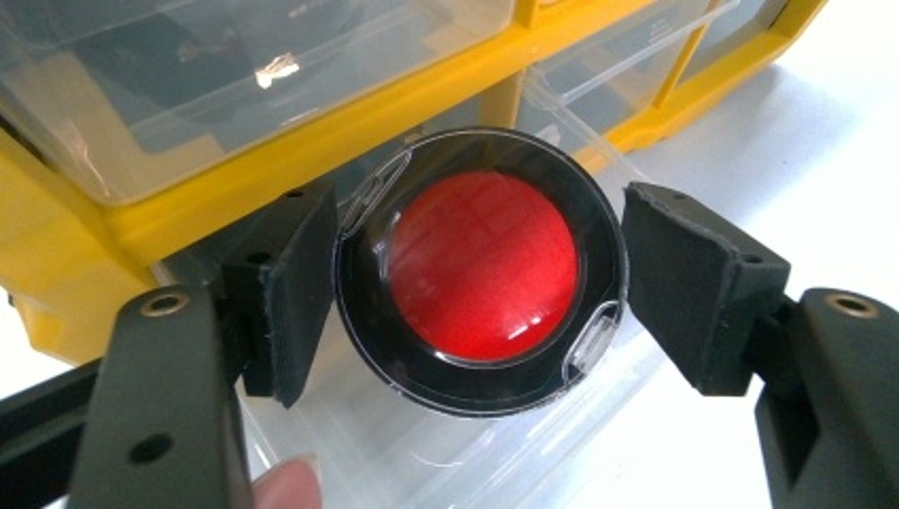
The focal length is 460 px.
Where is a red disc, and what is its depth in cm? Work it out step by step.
Position in the image: (482, 266)
Edges: (439, 181), (525, 352)
Apparent span = sqrt((525 - 439)^2 + (352 - 181)^2) = 191 px
Physical span: about 3.8 cm
Distance = focal length * physical span / apparent span = 460 * 3.8 / 191 = 9.2 cm
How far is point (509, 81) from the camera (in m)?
0.148
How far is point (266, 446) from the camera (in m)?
0.188
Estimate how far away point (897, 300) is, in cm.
23.1
